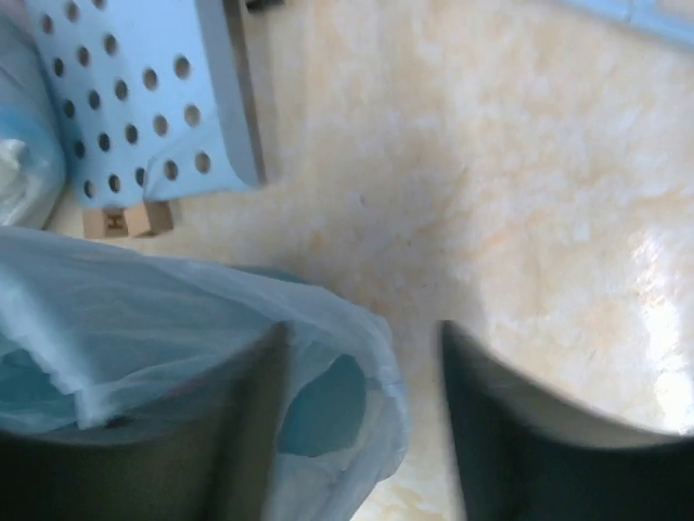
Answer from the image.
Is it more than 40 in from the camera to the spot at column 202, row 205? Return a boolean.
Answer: False
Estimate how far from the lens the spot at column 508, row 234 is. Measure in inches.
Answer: Looks like 14.3 in.
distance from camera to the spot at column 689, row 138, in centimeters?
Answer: 31.0 cm, roughly.
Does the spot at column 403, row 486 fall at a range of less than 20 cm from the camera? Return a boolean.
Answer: False
